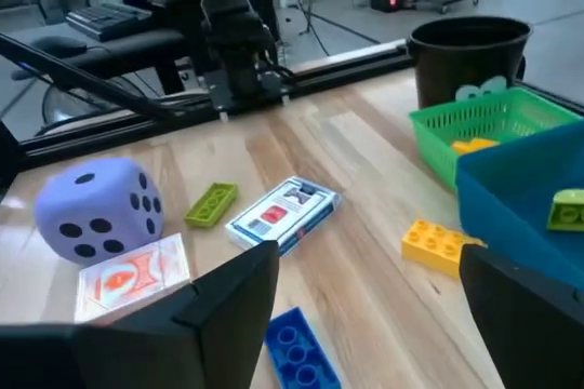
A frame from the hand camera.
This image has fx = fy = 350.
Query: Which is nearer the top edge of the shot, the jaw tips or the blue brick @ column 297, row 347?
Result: The jaw tips
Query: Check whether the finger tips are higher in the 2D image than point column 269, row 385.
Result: Yes
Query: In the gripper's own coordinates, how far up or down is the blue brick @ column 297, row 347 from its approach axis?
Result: Down: 12.3 cm
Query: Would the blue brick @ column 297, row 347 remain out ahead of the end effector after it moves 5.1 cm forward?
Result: Yes
